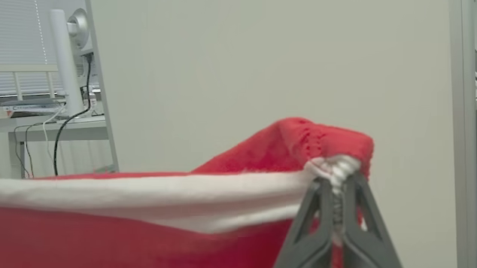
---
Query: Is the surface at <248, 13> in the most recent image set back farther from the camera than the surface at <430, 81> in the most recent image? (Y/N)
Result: Y.
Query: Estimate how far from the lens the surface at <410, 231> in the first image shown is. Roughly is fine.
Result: 60 cm.
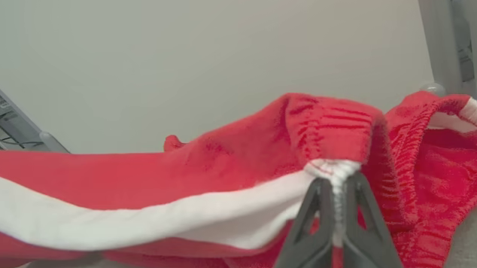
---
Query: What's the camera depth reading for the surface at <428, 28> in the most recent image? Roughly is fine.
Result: 40 cm.
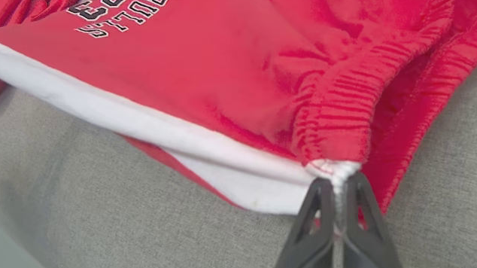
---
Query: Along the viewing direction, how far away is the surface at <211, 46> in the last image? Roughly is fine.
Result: 21 cm.
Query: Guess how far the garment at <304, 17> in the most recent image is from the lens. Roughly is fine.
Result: 19 cm.
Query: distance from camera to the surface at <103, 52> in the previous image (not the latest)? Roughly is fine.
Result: 74 cm.
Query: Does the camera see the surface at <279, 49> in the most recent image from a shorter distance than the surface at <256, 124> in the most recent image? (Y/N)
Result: N.
